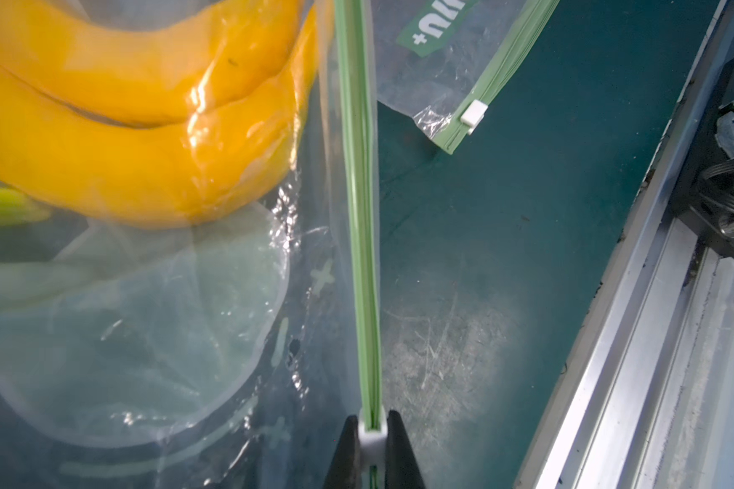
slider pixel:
(370,437)
